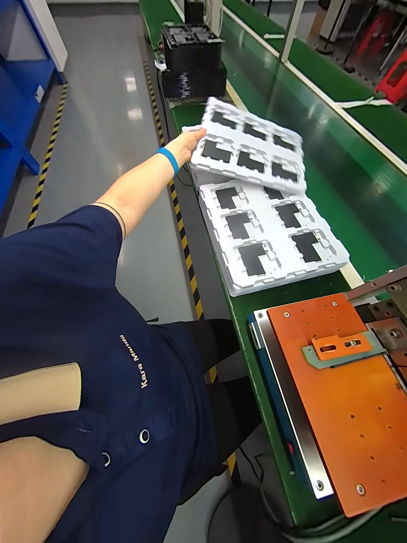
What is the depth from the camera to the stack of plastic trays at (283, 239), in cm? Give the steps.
Opposite edges: (222, 276), (344, 246)
True size across the line of sight ≈ 32.9 cm
Size in the image = √((344 − 222)² + (276 − 246)²) = 126 px
Focal length ≈ 180 px
Distance from the camera = focal length × true size / size in the image = 180 × 32.9 / 126 = 47.0 cm
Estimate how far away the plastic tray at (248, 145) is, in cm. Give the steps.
Opposite edges: (191, 156), (303, 155)
True size across the line of sight ≈ 32.5 cm
Size in the image = √((303 − 191)² + (156 − 155)²) = 112 px
Distance from the camera = focal length × true size / size in the image = 180 × 32.5 / 112 = 52.2 cm
